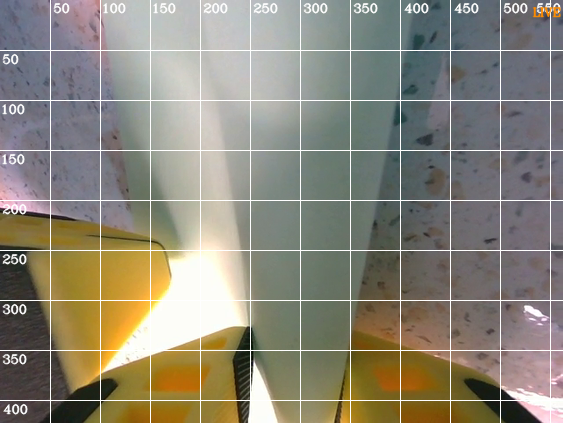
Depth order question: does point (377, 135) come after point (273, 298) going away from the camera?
No.
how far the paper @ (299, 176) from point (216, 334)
0.043 metres.
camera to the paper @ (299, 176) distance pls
0.077 metres.
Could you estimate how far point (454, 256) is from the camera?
0.073 metres.
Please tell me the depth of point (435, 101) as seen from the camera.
0.063 metres.
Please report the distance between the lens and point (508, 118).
0.058 metres.
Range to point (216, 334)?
0.083 metres.
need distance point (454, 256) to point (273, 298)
0.045 metres.
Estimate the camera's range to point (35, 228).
0.095 metres.
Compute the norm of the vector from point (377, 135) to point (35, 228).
0.094 metres.
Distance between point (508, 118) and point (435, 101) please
0.012 metres.
